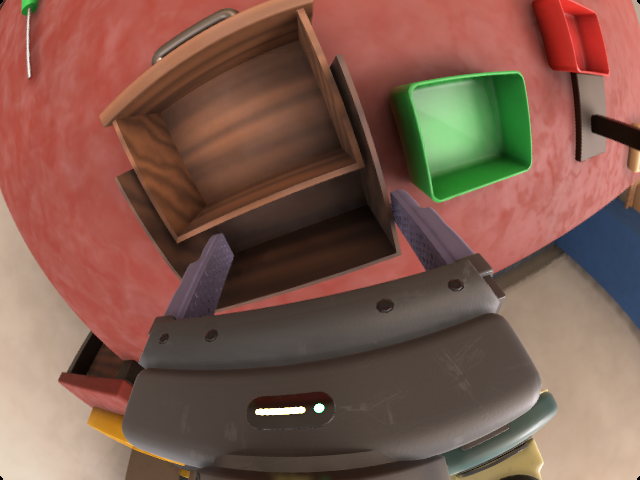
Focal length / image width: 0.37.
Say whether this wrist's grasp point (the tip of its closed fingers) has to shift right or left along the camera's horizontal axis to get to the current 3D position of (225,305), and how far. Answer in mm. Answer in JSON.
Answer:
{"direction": "left", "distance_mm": 67}

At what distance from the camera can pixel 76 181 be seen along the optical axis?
188mm

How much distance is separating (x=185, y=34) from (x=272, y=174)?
5.59 inches

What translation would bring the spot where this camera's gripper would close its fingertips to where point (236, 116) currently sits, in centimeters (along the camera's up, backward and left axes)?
(9.6, -2.5, 6.3)

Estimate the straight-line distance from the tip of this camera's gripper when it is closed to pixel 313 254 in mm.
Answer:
47

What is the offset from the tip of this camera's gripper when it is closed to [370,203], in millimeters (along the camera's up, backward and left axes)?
(23, -57, -54)

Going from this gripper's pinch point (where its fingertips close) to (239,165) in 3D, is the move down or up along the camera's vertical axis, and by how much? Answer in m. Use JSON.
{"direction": "up", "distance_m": 0.057}

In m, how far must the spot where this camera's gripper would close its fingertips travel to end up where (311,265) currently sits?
0.042

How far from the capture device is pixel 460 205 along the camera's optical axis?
0.241 metres

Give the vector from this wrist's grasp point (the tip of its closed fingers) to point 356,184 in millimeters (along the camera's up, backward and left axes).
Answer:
(43, -69, -43)

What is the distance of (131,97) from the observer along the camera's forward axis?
0.331ft

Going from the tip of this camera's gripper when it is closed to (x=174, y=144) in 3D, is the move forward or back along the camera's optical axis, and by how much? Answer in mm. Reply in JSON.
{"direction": "forward", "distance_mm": 30}

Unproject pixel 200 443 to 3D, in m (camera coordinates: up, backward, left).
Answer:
(-0.045, -0.034, 0.026)

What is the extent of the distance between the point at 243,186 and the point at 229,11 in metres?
0.152

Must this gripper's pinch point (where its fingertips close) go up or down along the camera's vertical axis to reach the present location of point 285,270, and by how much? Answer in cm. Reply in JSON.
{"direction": "down", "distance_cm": 3.4}

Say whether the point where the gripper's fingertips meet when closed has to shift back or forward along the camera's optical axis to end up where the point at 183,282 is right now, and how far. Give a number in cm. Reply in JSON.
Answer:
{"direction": "back", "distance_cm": 4.0}

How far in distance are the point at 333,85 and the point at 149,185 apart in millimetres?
142

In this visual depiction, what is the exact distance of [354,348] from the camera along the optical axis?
1.99 inches

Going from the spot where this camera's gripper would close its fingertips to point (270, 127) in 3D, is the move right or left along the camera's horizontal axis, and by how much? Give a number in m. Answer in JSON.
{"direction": "left", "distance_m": 0.034}

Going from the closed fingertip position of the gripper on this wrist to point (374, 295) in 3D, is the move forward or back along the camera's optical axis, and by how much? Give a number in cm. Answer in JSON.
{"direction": "back", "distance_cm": 9.0}
